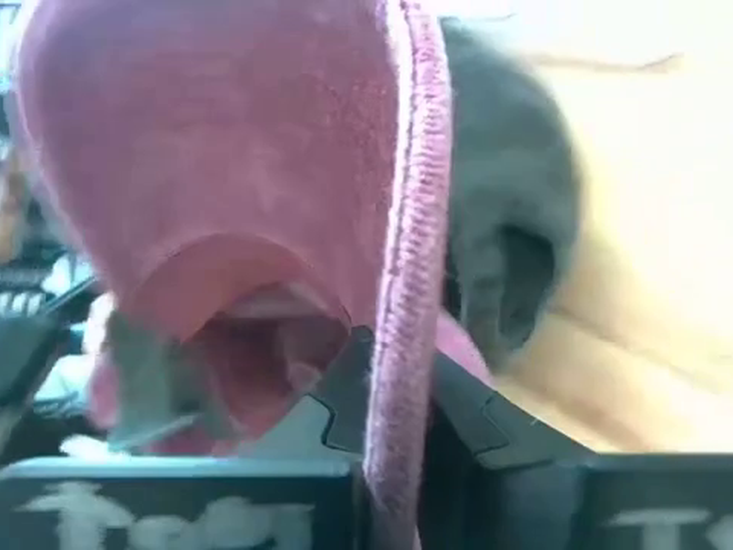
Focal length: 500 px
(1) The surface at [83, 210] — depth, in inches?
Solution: Approximately 5.4 inches.
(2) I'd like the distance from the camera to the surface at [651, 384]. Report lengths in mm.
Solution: Its depth is about 224 millimetres.
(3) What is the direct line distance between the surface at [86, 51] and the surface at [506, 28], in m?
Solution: The distance is about 0.243 metres.
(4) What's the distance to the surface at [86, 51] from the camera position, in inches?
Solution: Estimated at 4.6 inches.
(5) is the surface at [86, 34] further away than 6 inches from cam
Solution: No.
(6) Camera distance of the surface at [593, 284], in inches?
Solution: Estimated at 9.6 inches.
